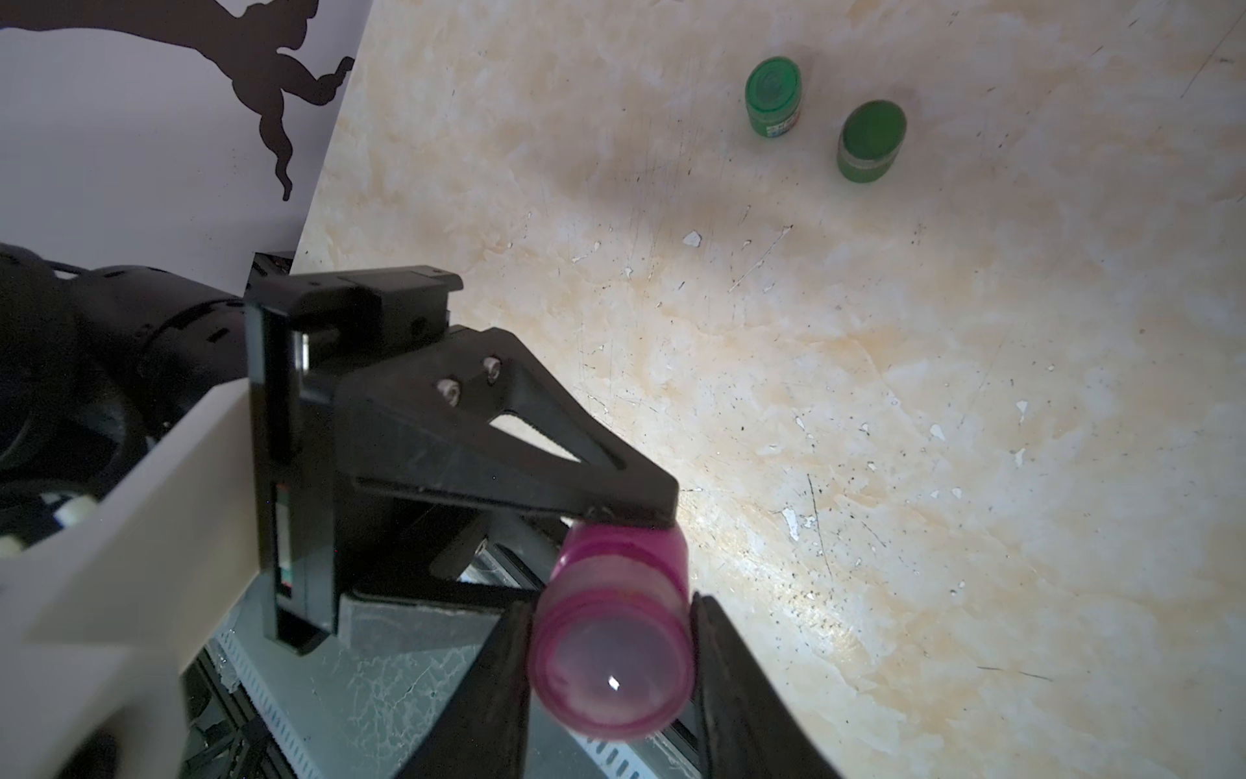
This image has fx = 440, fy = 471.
<question>Moving the lid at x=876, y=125 and the magenta paint jar at x=612, y=672 only sideways so that one eclipses the other as seen from the camera, which gets eclipsed, the magenta paint jar at x=612, y=672 or the lid? Return JSON.</question>
<answer>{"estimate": "the lid"}</answer>
<question>In a top-bottom mirrored copy of this photo, which side shows the lid, left or right? Return JSON.</question>
<answer>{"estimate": "right"}</answer>
<question>Mirror this picture across its horizontal midline: is the lid now right or left of centre? Return JSON.</question>
<answer>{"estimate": "right"}</answer>
<question>Does the magenta paint jar at x=612, y=672 fail to be farther from the lens than the lid? Return JSON.</question>
<answer>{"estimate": "yes"}</answer>
